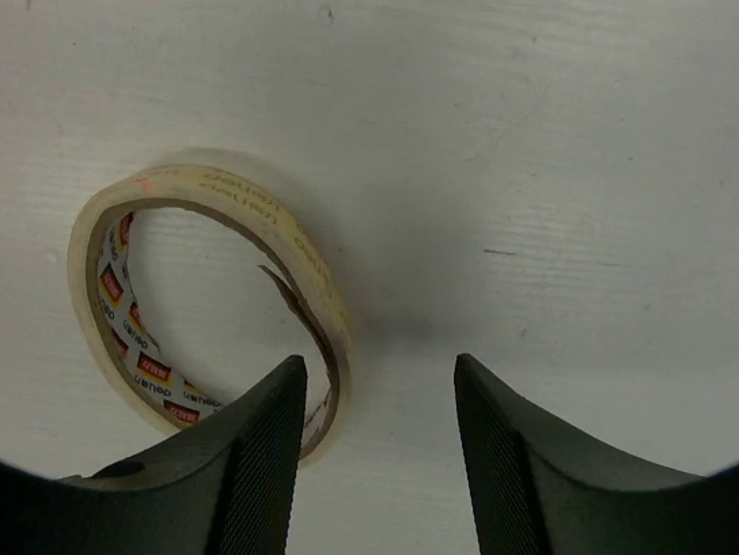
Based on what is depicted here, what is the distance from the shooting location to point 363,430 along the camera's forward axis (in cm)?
19.2

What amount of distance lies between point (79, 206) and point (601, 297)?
16.6cm

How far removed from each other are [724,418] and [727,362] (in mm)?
23

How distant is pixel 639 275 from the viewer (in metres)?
0.17

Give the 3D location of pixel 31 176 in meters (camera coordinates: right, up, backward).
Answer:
(-0.102, 0.030, -0.163)

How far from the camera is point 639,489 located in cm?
4.3

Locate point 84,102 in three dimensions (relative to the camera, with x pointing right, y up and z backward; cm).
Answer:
(-8.1, 5.0, -15.4)

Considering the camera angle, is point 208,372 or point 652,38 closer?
point 652,38

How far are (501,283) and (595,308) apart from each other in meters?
0.03

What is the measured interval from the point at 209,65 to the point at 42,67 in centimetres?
4.7

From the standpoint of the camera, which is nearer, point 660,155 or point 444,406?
point 660,155

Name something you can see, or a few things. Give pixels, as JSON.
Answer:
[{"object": "beige tape ring", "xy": [287, 231]}]

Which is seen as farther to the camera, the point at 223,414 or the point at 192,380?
the point at 192,380

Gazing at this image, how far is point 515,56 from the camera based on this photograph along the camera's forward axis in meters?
0.14

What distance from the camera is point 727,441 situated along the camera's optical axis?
18.7 centimetres

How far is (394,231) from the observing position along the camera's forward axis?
0.538 ft

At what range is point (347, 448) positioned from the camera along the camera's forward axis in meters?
0.20

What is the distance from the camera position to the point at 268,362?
18.4 centimetres
